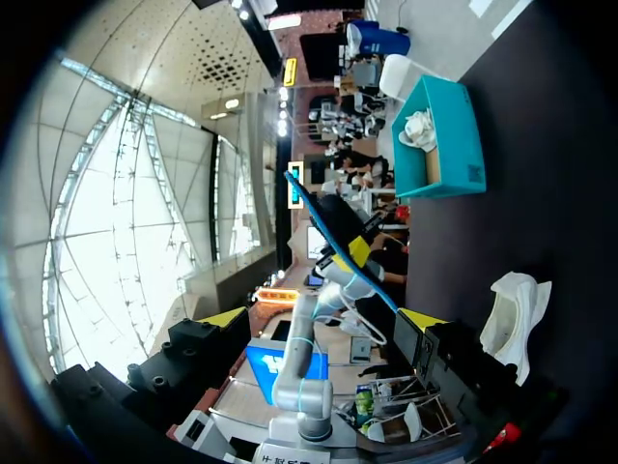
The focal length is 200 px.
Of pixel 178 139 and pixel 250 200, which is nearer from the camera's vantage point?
pixel 178 139

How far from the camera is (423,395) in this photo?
1446 millimetres

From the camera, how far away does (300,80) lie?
4562mm

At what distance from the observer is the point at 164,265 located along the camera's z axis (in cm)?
341.6

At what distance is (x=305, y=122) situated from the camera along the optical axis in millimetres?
5602

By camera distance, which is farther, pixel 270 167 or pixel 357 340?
pixel 270 167

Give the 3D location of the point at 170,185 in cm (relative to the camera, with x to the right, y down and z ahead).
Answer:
(-346.9, -120.0, 357.6)

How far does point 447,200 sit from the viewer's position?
56.7 centimetres

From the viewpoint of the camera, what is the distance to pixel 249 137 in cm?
538.2

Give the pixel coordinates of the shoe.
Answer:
(512, 309)

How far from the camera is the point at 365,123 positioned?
4.263 m

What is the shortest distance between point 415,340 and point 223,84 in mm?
6471

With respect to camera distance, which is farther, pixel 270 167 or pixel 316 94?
pixel 270 167

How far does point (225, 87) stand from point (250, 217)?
4252 mm

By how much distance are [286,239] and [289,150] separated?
3122mm

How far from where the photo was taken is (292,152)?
6.310 meters

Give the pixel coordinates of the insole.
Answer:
(338, 243)

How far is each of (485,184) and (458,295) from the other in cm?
32.9

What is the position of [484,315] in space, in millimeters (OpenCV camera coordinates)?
(395, 190, 354)
